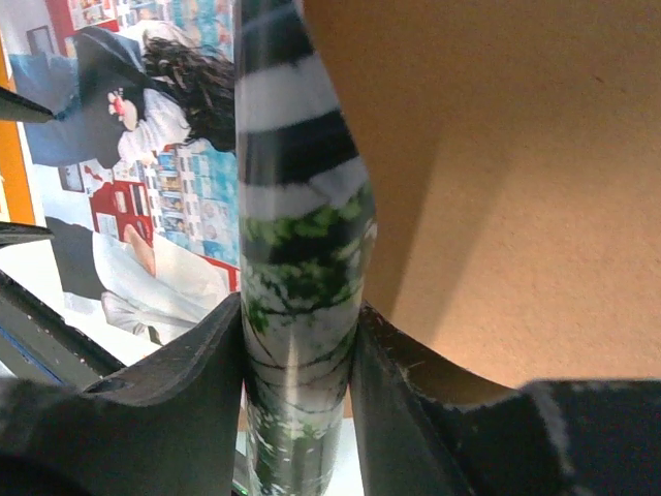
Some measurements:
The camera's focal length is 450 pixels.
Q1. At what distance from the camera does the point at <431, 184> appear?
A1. 165 mm

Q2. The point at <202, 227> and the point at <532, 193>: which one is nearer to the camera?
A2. The point at <532, 193>

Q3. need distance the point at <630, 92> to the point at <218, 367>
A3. 130 mm

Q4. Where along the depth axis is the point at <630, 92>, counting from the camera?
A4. 128 mm

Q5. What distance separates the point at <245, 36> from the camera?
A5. 76 mm

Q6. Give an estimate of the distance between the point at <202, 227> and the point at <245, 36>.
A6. 175 mm

